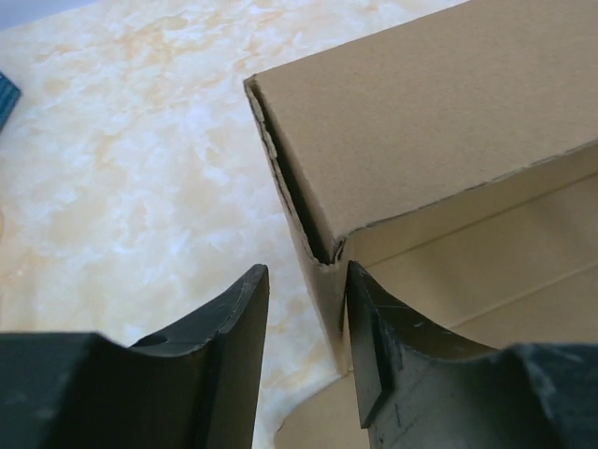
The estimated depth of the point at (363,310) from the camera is one hundred two millimetres.
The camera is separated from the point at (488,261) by two hundred fifty-five millimetres.
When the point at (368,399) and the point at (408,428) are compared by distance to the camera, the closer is the point at (408,428).
